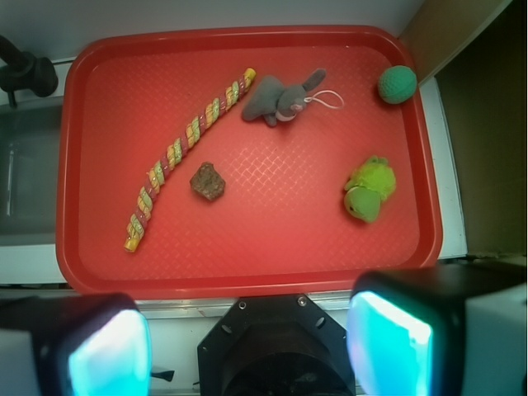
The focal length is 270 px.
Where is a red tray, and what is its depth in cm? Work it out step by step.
Position in the image: (272, 238)
Endpoints: (238, 29), (251, 293)
Apparent span = √((251 − 238)² + (293 − 29)²) = 264 px
Physical span ≈ 29.5 cm
Depth = focal length × physical span ÷ apparent span = 270 × 29.5 ÷ 264 = 30.2 cm
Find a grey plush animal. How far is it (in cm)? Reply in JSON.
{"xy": [279, 101], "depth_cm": 27.9}
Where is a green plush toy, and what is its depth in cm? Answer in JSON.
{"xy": [369, 190], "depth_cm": 27.3}
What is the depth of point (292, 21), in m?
0.308
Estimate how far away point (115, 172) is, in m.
0.297
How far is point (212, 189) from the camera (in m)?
0.274
